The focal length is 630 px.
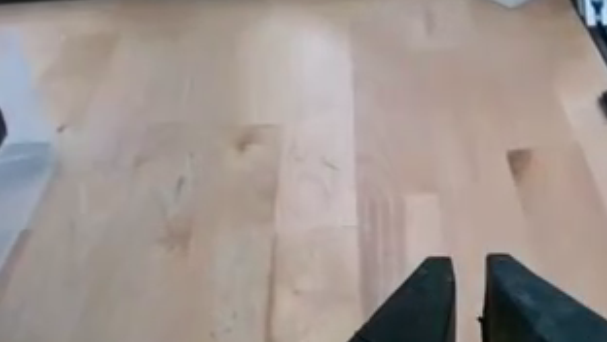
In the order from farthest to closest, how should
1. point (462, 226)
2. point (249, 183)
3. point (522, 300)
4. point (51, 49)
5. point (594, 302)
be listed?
1. point (51, 49)
2. point (249, 183)
3. point (462, 226)
4. point (594, 302)
5. point (522, 300)

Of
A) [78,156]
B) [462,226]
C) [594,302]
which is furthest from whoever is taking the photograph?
[78,156]

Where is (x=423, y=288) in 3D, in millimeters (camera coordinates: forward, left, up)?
(89, -17, -17)

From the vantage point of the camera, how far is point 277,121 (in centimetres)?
43.1

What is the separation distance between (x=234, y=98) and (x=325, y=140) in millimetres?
85

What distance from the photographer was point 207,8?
0.559m

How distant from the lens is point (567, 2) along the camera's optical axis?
19.57 inches

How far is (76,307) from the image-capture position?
34.0 centimetres

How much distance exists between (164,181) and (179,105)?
0.078 meters

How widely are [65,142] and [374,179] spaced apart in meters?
0.211

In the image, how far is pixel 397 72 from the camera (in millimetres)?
453

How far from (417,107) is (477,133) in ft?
0.159

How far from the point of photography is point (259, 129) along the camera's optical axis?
427 millimetres

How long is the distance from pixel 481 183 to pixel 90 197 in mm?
233

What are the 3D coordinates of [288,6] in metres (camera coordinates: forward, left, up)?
(0.543, 0.011, 0.140)

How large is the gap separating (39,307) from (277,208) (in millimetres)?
130

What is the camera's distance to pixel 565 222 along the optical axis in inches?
12.95

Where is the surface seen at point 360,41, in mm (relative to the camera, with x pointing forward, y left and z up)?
(491, -46, 101)

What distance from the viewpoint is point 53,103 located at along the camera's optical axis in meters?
0.483

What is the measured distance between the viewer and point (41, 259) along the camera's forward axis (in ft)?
1.210

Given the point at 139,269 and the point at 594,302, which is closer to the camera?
the point at 594,302

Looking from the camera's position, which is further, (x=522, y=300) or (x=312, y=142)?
(x=312, y=142)

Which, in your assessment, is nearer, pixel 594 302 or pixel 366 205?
pixel 594 302
